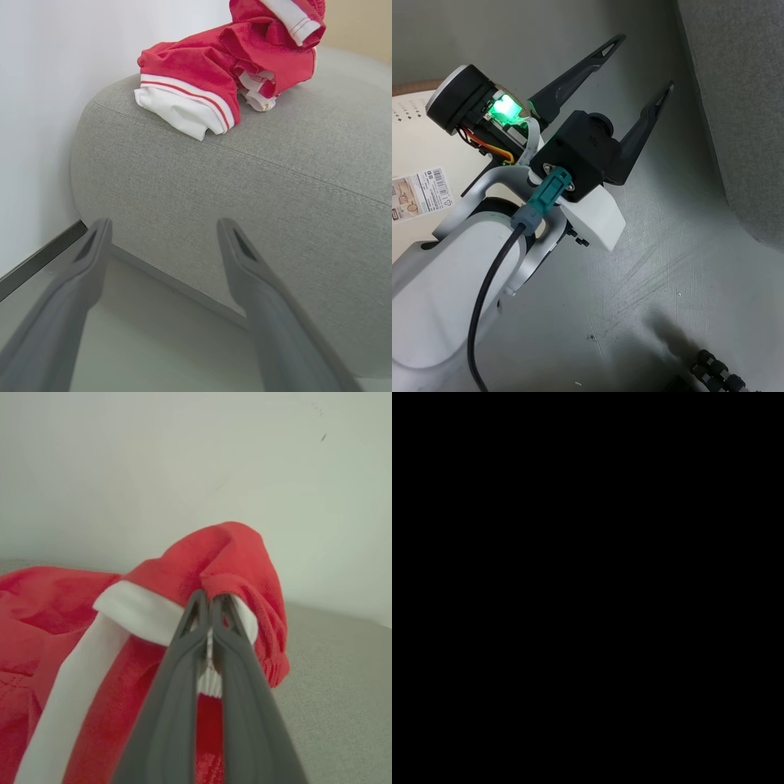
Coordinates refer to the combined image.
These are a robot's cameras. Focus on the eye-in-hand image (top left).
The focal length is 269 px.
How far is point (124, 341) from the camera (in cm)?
43.1
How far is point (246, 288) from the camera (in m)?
0.077
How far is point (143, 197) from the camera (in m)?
0.350
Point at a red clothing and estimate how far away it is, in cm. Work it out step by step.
Position in the image: (213, 70)
Edge pixels: (216, 28), (265, 111)
Span in pixels = √((265 - 216)² + (111 - 28)²) = 96 px
Physical span ≈ 11.2 cm
Distance = focal length × physical span / span in pixels = 269 × 11.2 / 96 = 31.4 cm
